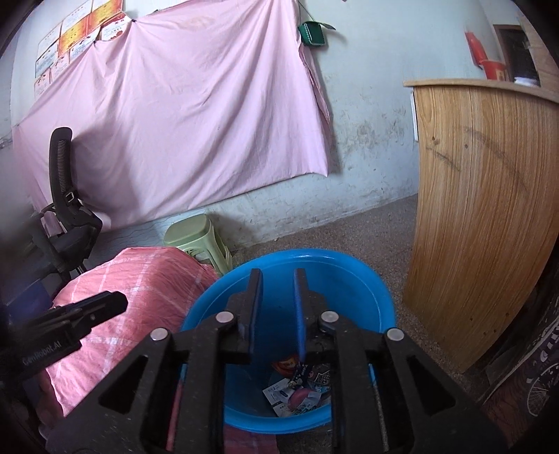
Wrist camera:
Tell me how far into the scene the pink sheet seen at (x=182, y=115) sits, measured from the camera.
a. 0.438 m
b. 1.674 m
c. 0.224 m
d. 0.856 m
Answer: d
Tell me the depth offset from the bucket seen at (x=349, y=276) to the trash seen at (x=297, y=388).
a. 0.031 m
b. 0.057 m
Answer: b
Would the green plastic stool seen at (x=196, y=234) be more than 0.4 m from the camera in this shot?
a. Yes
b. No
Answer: a
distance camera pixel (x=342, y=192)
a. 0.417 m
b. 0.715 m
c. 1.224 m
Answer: c
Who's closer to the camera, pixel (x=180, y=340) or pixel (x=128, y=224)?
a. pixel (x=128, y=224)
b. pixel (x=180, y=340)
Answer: b
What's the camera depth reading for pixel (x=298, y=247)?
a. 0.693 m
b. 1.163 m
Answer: b
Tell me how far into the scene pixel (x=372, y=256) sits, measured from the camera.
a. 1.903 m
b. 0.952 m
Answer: b
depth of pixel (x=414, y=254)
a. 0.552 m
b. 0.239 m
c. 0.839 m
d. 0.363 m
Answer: a
